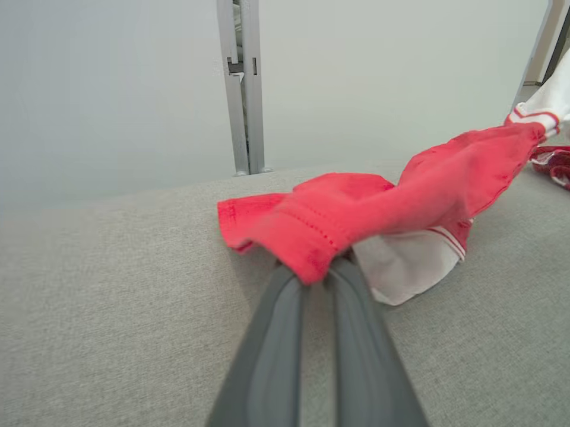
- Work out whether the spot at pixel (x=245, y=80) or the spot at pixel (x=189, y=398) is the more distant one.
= spot at pixel (x=245, y=80)
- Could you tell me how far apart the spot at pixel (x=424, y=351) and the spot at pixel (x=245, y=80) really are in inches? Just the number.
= 24.3
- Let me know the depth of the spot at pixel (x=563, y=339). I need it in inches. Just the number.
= 8.3
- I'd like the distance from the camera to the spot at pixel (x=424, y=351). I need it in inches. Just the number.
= 8.1
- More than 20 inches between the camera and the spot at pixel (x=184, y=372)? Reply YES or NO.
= NO
